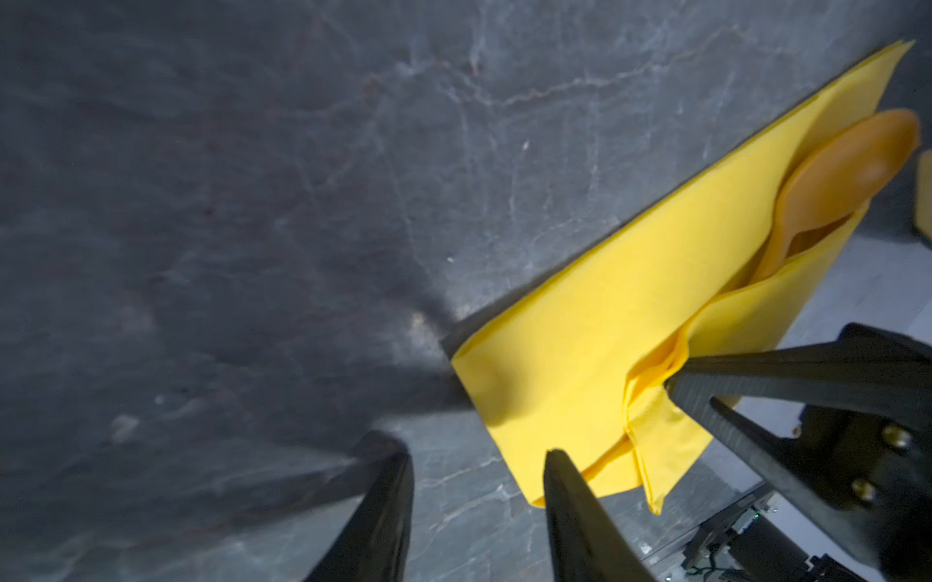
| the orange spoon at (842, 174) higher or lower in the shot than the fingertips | higher |
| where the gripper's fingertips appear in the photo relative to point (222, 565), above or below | above |
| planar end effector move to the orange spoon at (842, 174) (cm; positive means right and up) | [14.3, 6.7] |
